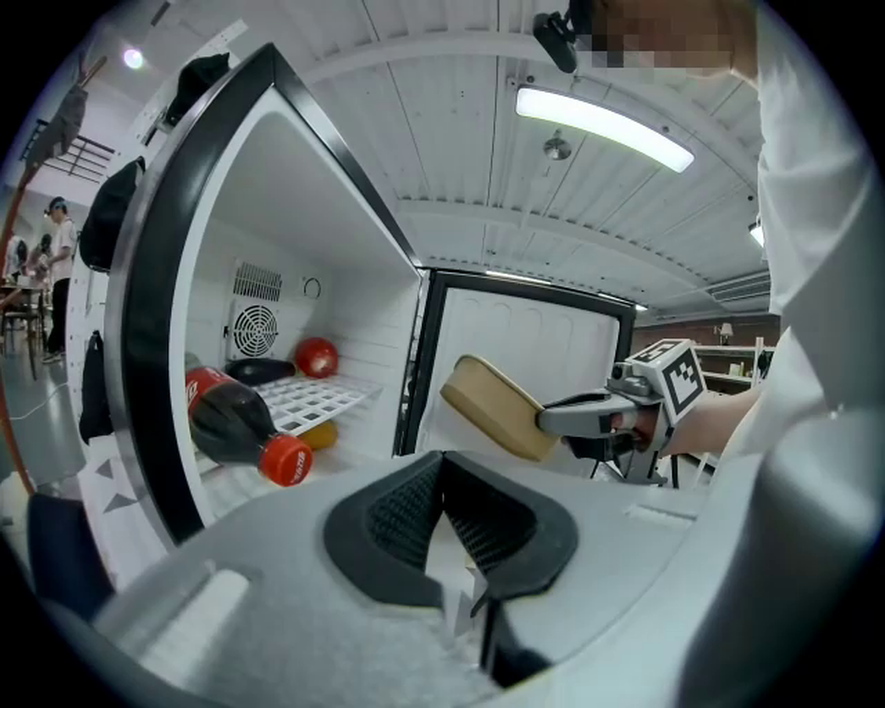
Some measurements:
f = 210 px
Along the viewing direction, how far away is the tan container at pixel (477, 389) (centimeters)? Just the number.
22.6
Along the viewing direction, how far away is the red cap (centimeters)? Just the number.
9.3
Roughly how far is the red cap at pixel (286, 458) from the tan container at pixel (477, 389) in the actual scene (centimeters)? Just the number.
18.4
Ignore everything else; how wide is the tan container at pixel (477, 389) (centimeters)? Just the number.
6.2
